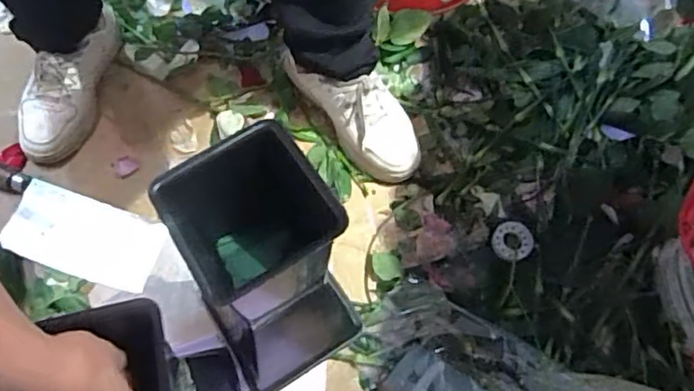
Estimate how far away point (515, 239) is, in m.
0.718
